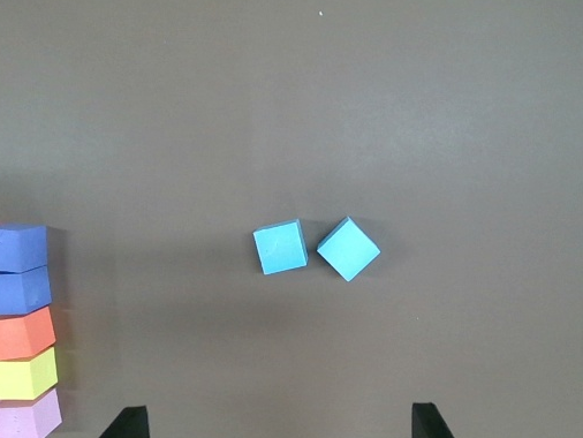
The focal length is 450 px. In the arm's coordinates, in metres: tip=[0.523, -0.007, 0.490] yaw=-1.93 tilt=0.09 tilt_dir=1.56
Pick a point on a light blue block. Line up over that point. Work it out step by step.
Light blue block: pixel (347, 248)
Going straight down, the gripper lands at: (325, 246)
Gap right in the image ~ 0.029 m
Gap up in the image ~ -0.003 m
Image right, in the arm's axes = (cos(yaw), sin(yaw)) = (cos(-1.93), sin(-1.93)) = (-0.352, -0.936)
Image up, in the arm's axes = (-sin(yaw), cos(yaw)) = (0.936, -0.352)
Move = gap right * image right + gap up * image up = 0.029 * (-0.352, -0.936) + (-0.003) * (0.936, -0.352) = (-0.013, -0.026) m
Goal = tip + move = (0.523, -0.007) + (-0.013, -0.026) = (0.510, -0.033) m
Distance to move = sqrt((-0.013)**2 + (-0.026)**2) = 0.029 m
Lined up before moving (within 0.02 m)? 0.029 >= 0.02, so no
